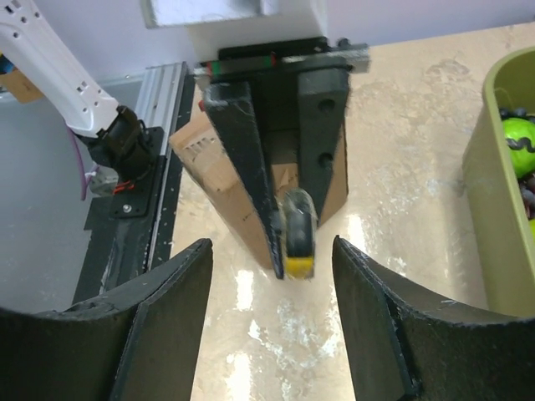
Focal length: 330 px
Considering only the image's vertical axis, the way the green ball near (519, 129) lies from the olive-green bin near (506, 244) is up.
With respect to the green ball near (519, 129), the fingertips show up on the left side of the frame.
Looking at the olive-green bin near (506, 244), you'd find the gripper off to the left in this shot.
